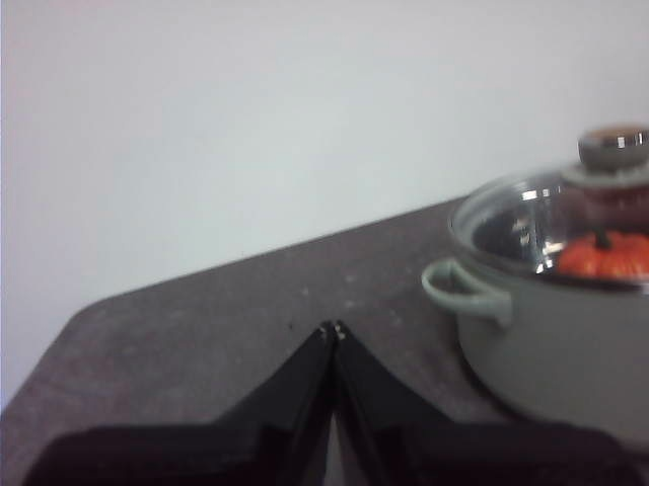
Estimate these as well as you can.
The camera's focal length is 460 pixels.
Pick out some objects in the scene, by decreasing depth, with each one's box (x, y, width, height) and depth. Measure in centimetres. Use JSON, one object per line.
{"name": "glass pot lid", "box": [450, 127, 199, 166], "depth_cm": 34.2}
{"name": "gray cooking pot", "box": [422, 128, 227, 322], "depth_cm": 28.7}

